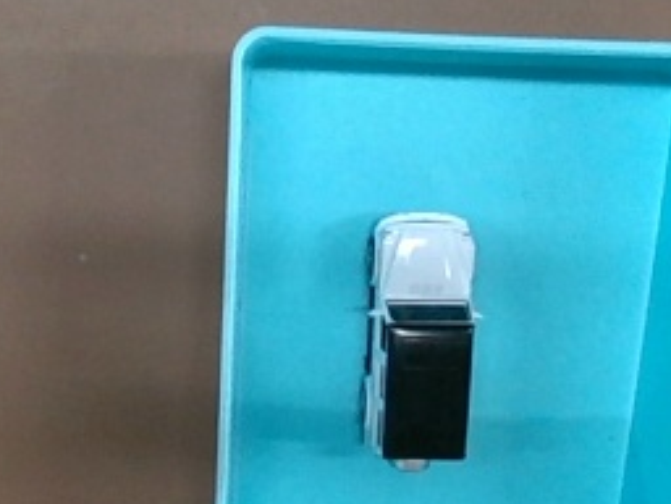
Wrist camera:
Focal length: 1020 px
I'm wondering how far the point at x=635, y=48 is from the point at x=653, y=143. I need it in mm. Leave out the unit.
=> 120
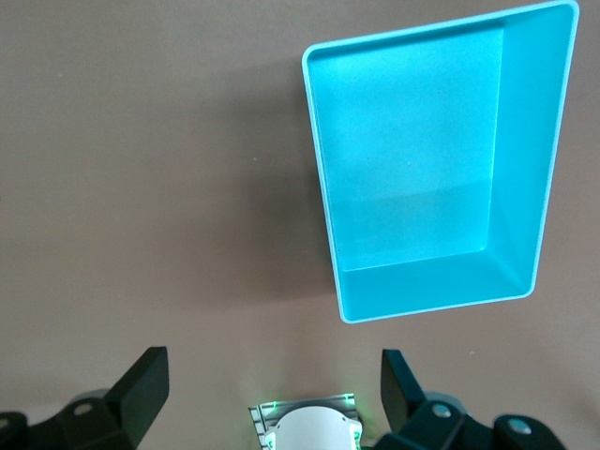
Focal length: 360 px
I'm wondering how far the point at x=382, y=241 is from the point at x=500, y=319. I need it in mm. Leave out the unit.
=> 261
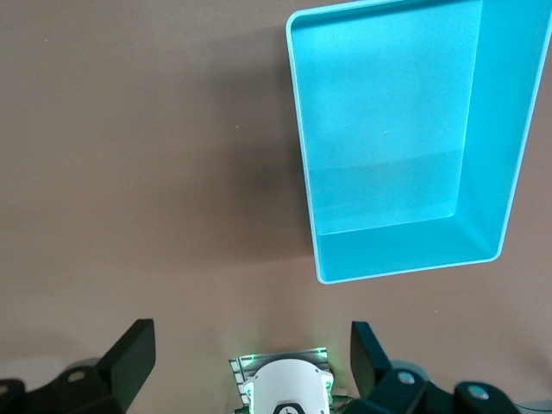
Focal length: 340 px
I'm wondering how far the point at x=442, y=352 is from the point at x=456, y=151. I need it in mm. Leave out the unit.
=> 443
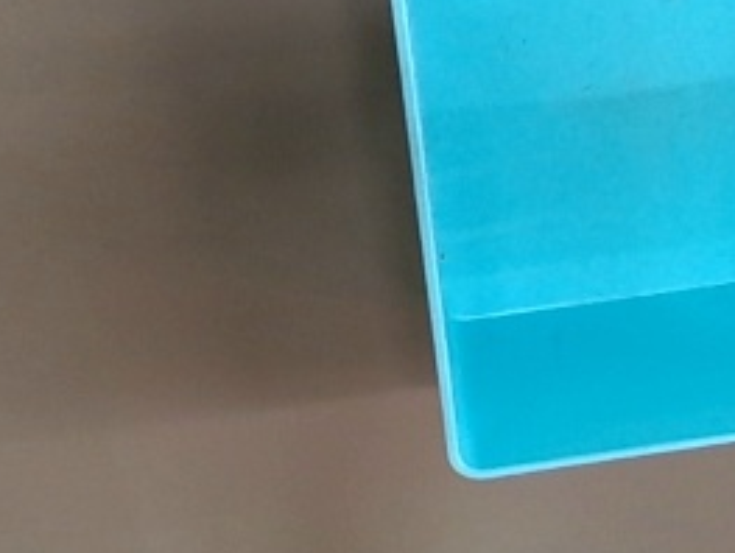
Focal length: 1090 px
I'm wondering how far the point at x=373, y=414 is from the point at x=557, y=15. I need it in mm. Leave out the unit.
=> 224
